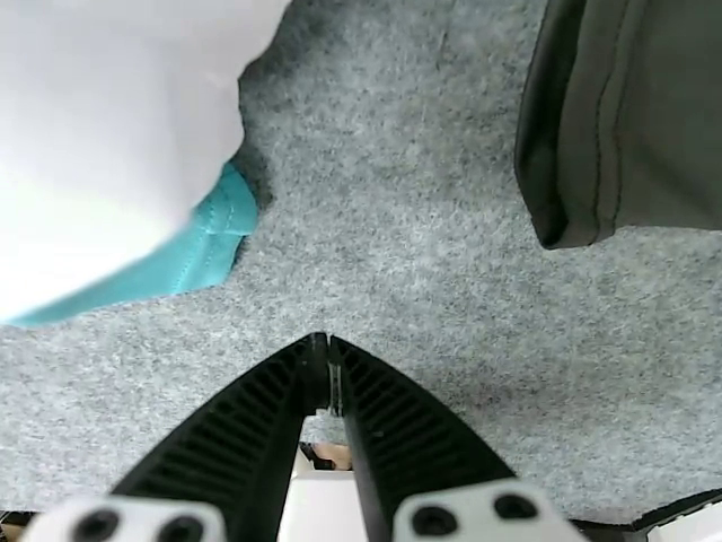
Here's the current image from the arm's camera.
> How far away from the viewer does the teal shirt at (169, 264) sit? Round it.
about 0.14 m
> What's the distance from my viewpoint to point (350, 33)? Round it.
about 0.13 m
> How far off is the teal shirt at (169, 264) from point (630, 440)? Round it.
about 0.21 m
> need distance point (484, 374) to point (446, 159)
Round it.
about 0.09 m
> In terms of depth, which comes first from the camera: point (245, 497) or point (591, 141)?
point (245, 497)
> Determine whether point (446, 159) is positioned farther from the camera than point (630, 440).
no
